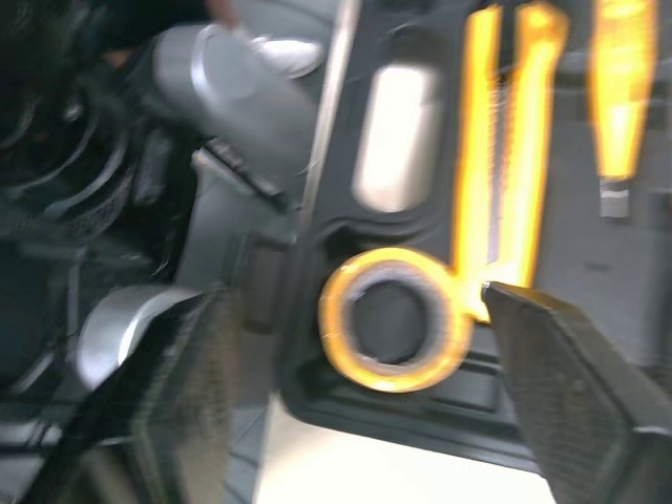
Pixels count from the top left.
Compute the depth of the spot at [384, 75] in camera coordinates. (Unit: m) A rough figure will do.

0.18 m

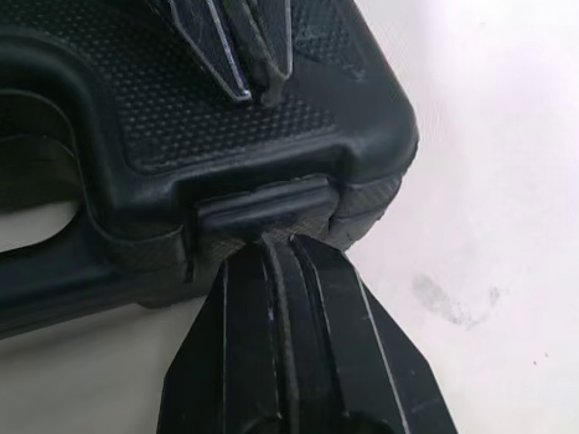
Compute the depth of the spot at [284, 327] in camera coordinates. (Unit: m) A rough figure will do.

0.07 m

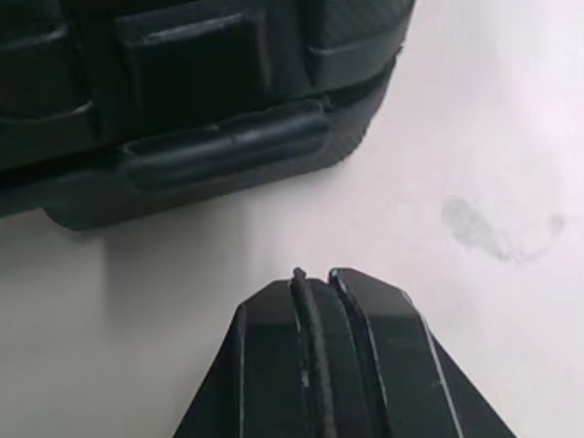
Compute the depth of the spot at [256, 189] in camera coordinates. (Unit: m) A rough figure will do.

0.12 m

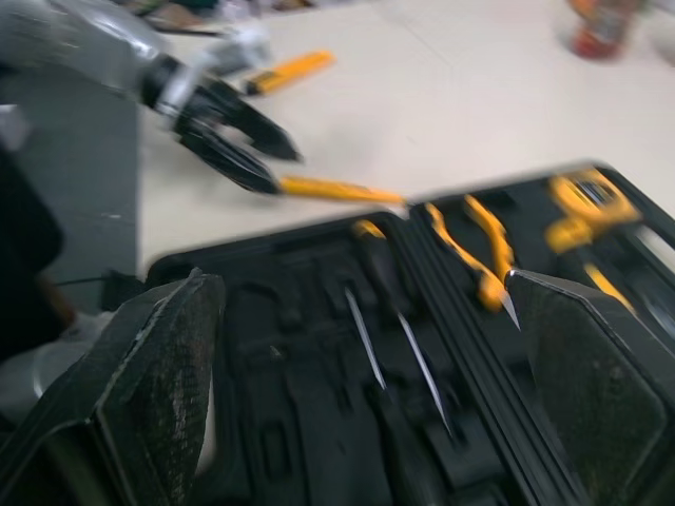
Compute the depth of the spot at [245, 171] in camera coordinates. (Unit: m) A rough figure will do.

0.34 m

